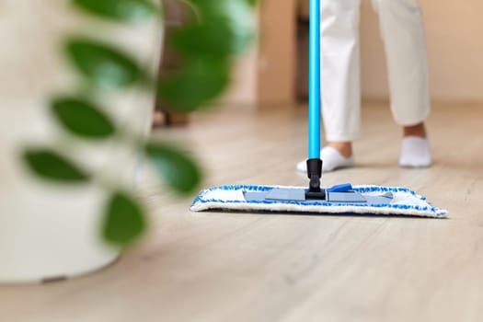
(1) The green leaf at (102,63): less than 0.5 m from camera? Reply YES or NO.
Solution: NO.
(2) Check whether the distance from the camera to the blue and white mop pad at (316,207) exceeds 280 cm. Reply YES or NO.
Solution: NO.
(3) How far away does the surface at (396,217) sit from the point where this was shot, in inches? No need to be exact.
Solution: 63
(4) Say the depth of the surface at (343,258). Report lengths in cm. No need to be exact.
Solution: 137
